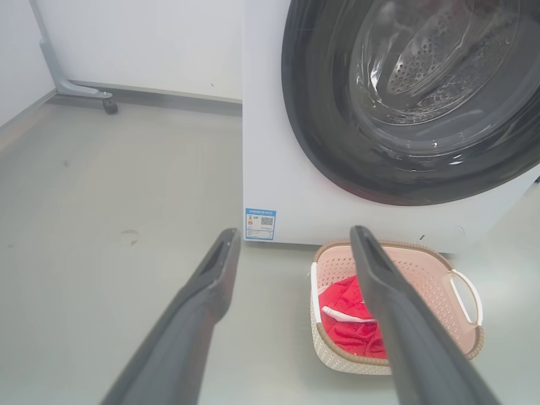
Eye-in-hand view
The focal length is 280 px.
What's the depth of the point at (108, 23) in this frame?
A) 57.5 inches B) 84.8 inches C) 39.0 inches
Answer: C
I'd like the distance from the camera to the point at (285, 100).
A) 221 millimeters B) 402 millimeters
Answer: B
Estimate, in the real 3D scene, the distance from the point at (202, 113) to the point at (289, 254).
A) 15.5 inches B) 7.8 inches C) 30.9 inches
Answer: C
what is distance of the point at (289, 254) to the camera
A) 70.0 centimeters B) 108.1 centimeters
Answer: A
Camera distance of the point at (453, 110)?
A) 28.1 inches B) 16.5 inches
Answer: B
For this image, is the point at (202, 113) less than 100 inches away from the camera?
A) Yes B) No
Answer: A
